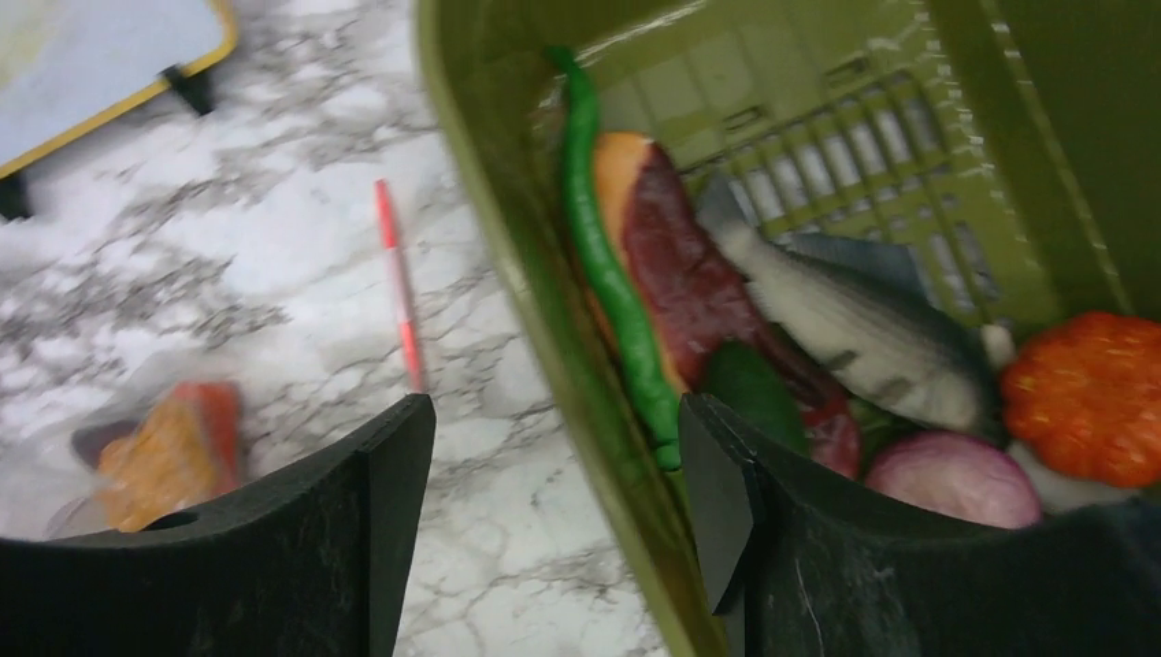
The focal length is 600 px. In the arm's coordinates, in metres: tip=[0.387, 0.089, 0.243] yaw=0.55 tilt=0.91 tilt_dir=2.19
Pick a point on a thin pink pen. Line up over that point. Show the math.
Thin pink pen: pixel (400, 288)
Going straight down, the gripper lands at: (579, 389)
Error right in the picture ≈ -0.129 m
Error up in the picture ≈ 0.054 m
Picture right, in the arm's axes = (cos(yaw), sin(yaw)) = (cos(0.55), sin(0.55)) = (0.853, 0.523)
Picture up, in the arm's axes = (-sin(yaw), cos(yaw)) = (-0.523, 0.853)
Move = error right × picture right + error up × picture up = -0.129 × (0.853, 0.523) + 0.054 × (-0.523, 0.853) = (-0.138, -0.021) m
New position = tip + move = (0.387, 0.089) + (-0.138, -0.021) = (0.249, 0.068) m
Distance to move = √((-0.138)² + (-0.021)²) = 0.140 m
Lined up already (within 0.02 m)? 0.140 ≥ 0.02, so no
